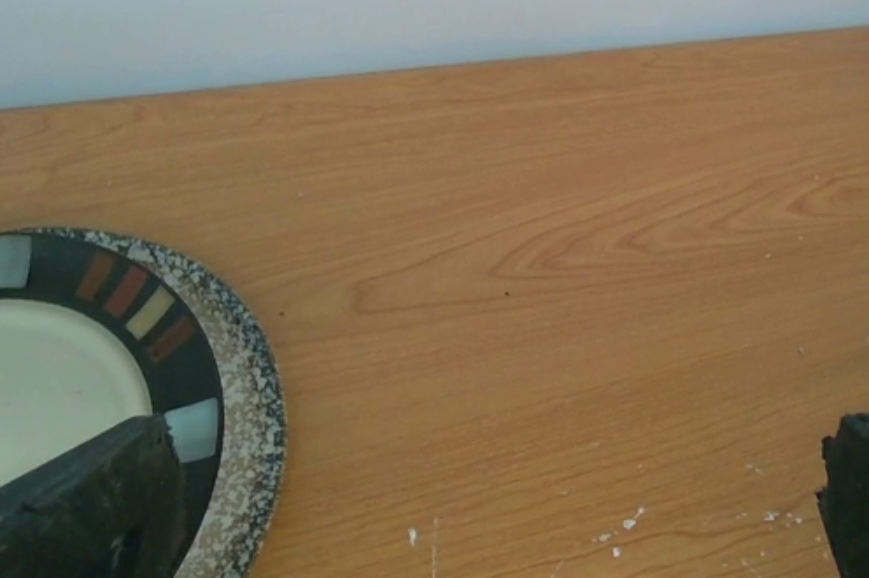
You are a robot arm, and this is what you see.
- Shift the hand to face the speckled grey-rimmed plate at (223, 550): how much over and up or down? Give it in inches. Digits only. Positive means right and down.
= -5.0, 8.3
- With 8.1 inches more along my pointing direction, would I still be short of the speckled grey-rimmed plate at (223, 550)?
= No
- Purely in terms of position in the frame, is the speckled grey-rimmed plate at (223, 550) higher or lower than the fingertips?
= Lower
